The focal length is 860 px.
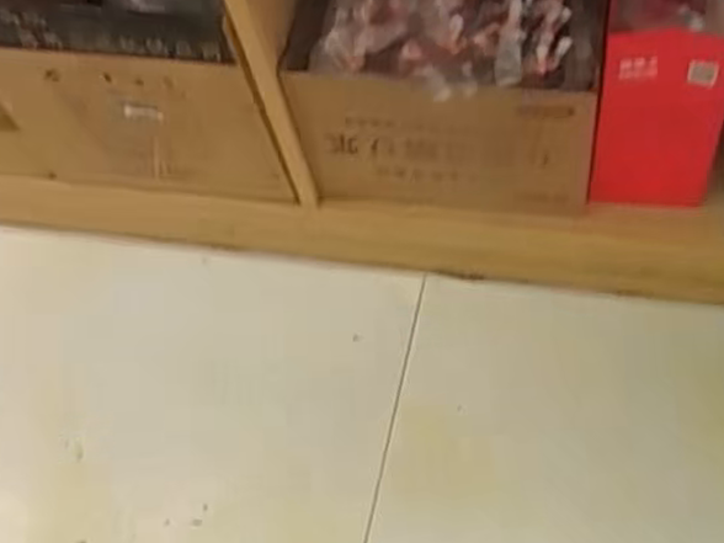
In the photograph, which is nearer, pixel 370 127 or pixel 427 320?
pixel 370 127

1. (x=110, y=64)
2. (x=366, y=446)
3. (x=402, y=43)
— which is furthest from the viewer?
(x=366, y=446)

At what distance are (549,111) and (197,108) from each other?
15.88 inches

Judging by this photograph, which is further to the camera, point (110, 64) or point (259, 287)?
point (259, 287)

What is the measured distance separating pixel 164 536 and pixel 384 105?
57.7 centimetres

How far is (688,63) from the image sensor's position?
2.818 ft

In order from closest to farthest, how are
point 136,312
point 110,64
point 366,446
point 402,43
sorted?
point 402,43 < point 110,64 < point 366,446 < point 136,312

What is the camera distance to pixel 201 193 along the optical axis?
3.802ft

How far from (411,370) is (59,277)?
0.53m

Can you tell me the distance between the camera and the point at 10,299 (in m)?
1.29

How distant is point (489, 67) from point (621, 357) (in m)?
0.46

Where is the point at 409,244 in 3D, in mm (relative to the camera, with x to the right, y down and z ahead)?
(64, -36, 1149)

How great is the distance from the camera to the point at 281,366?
117.3cm

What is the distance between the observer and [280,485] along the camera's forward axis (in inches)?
43.20

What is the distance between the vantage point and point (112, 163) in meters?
1.15

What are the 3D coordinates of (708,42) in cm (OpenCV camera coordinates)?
(35.0, -23.2, 83.2)

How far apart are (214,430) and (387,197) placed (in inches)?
14.85

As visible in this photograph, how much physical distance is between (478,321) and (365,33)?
0.43m

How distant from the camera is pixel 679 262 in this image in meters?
1.06

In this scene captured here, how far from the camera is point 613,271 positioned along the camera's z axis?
110.3 centimetres

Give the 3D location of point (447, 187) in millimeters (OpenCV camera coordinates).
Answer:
(105, -102, 1041)

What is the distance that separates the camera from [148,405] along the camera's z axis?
3.885 ft

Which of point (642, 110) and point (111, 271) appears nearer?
point (642, 110)
